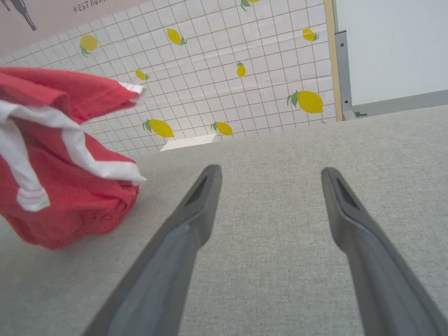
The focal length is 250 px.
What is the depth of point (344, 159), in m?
0.286
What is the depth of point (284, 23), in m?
0.731
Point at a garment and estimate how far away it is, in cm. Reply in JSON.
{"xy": [22, 167], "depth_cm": 18.3}
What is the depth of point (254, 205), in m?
0.254
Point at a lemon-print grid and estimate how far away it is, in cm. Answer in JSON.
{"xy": [199, 95], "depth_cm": 89.0}
